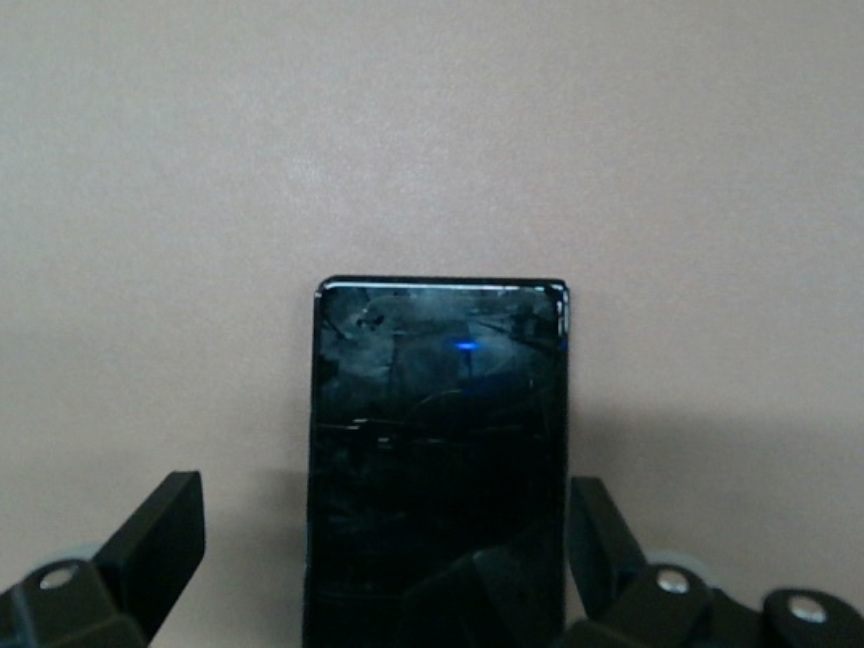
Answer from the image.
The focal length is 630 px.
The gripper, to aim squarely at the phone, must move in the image up.
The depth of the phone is 170 millimetres.
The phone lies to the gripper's right.
